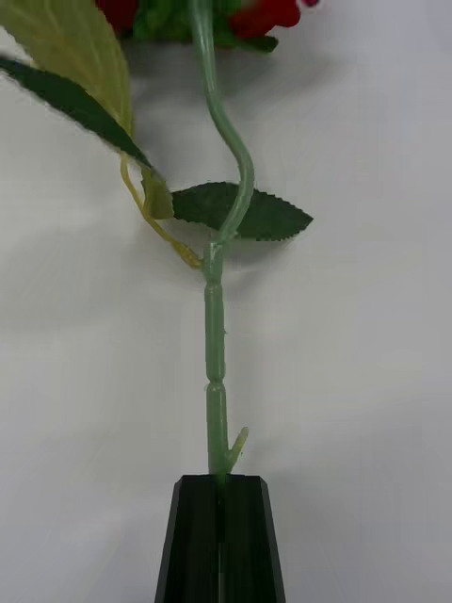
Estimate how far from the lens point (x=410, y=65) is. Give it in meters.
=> Approximately 0.158 m.
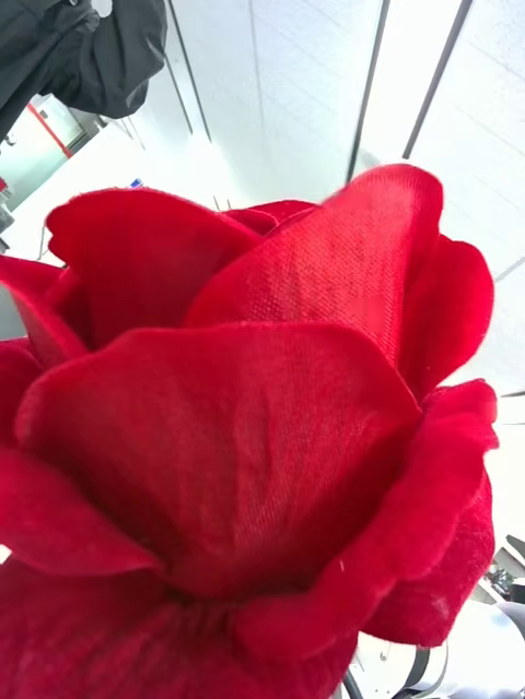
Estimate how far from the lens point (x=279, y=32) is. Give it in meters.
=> Approximately 2.234 m.
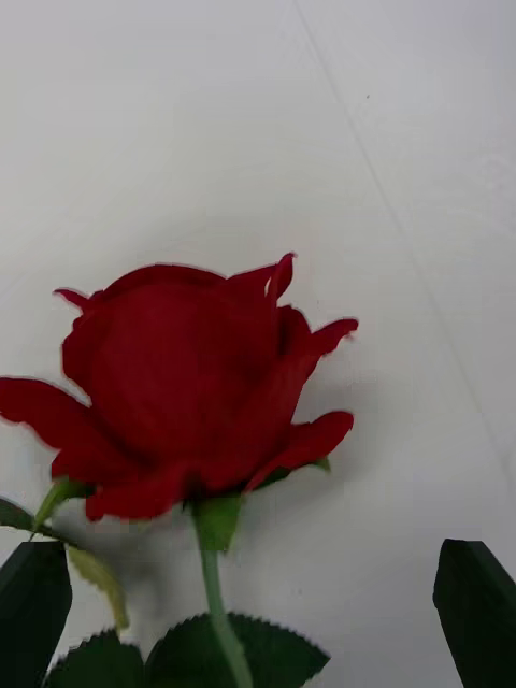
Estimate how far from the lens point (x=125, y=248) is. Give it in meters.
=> Approximately 0.164 m.
